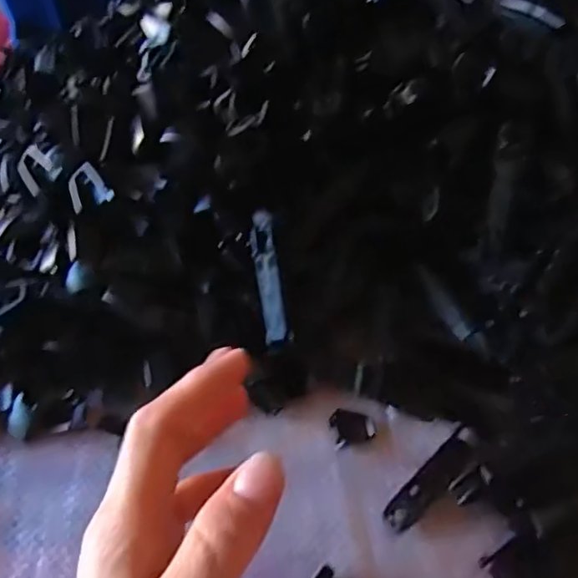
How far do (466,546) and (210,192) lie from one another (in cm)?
21.7

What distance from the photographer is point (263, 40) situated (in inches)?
12.03

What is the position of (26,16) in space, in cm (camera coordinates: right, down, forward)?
(-20.6, -21.4, 46.6)

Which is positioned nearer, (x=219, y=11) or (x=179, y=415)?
(x=179, y=415)

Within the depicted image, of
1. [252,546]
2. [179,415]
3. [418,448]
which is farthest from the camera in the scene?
[418,448]

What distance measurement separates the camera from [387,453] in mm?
325

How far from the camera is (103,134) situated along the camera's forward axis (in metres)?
0.319

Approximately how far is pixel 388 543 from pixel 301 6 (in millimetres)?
278

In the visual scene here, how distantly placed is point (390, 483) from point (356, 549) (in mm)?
39

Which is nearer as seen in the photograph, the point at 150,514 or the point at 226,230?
the point at 150,514

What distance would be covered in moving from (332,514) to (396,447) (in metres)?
0.051

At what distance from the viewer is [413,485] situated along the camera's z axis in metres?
0.313

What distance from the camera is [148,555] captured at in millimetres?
181

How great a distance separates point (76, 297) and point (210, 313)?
73mm

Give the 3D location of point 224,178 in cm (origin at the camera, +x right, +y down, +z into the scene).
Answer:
(-3.4, -5.9, 31.7)

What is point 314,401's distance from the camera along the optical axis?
33.9 cm

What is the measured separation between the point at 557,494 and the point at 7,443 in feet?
0.921

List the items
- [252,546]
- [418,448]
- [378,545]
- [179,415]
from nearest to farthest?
[252,546]
[179,415]
[378,545]
[418,448]

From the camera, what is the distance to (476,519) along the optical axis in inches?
11.91

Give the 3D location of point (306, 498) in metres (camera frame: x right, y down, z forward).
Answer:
(0.009, 0.105, 0.307)

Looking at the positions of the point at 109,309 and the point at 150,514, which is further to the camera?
the point at 109,309

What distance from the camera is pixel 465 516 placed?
11.94 inches

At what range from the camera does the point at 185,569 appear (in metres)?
0.169
